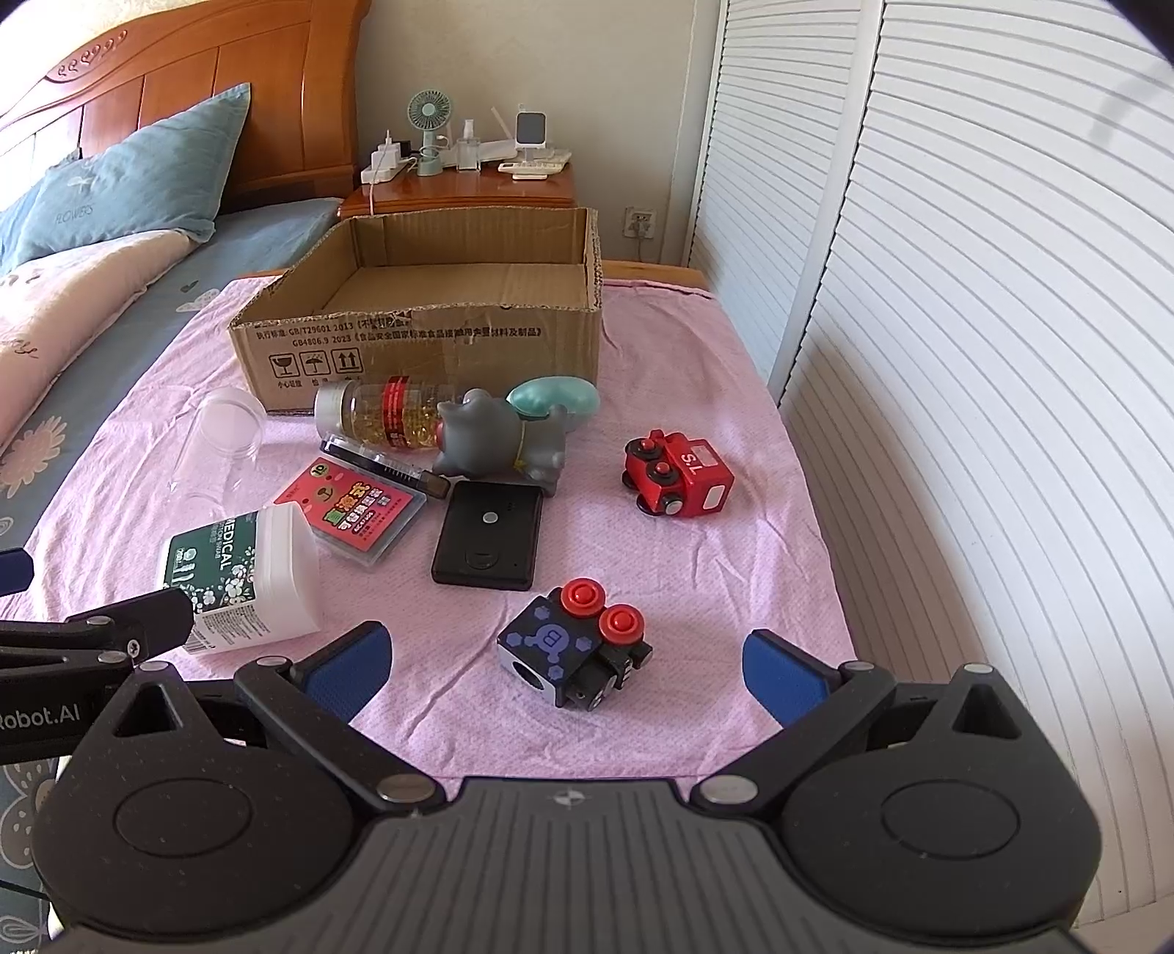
the black case width, estimated: 5.1 centimetres.
dist the grey toy animal @ (x=483, y=439) to the red card pack @ (x=356, y=511): 8.1 centimetres.
the red card pack depth: 28.5 centimetres.
